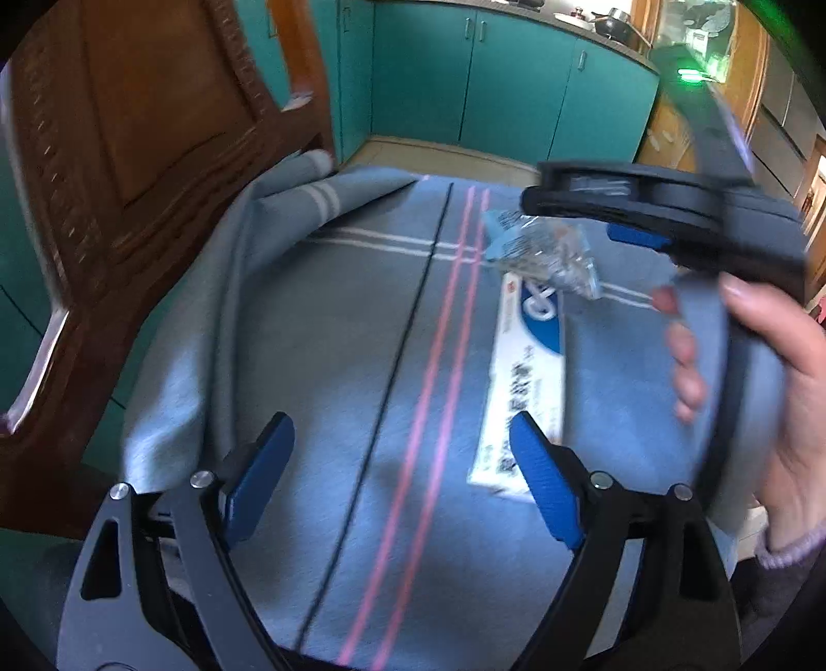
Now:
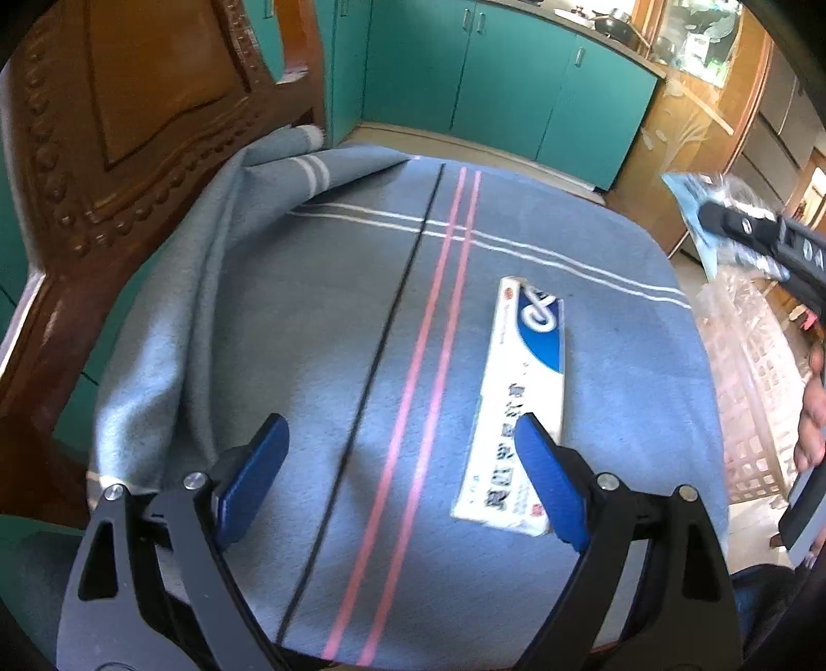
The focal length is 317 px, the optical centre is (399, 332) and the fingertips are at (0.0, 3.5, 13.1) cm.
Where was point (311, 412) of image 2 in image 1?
[330, 436]
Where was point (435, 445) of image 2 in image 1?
[447, 464]
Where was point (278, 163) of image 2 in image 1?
[288, 192]
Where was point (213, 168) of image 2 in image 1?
[225, 201]
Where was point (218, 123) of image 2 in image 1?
[227, 156]
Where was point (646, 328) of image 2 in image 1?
[650, 338]
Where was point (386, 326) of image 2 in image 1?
[399, 352]
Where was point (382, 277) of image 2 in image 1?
[395, 302]
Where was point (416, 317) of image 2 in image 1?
[428, 343]
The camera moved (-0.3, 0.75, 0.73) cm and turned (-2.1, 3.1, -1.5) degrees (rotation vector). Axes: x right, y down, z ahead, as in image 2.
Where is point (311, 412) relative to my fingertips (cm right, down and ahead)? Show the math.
Match in image 1: (330, 436)
Lens distortion: too large to triangulate
Depth by eye ≈ 14.4 cm
Right of the camera ≈ -4.2 cm
Down from the camera ≈ 3.8 cm
Offset = (right, down, depth) - fingertips = (-4.2, 3.8, 14.4) - (0.0, 3.5, 13.1) = (-4.2, 0.3, 1.3) cm
Is that point where the fingertips would close? maybe
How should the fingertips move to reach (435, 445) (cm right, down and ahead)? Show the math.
Match in image 1: (447, 464)
Lens distortion: small
Corrected for the turn = (447, 464) rotated by (2.1, -3.1, 1.5) degrees = (426, 451)
Shift in x = 426 - 435 = -9 px, too small to triangulate
Depth by eye ≈ 14.1 cm
Right of the camera ≈ 1.7 cm
Down from the camera ≈ 5.3 cm
Offset = (right, down, depth) - fingertips = (1.7, 5.3, 14.1) - (0.0, 3.5, 13.1) = (1.7, 1.8, 1.0) cm
Is that point where the fingertips would close? no
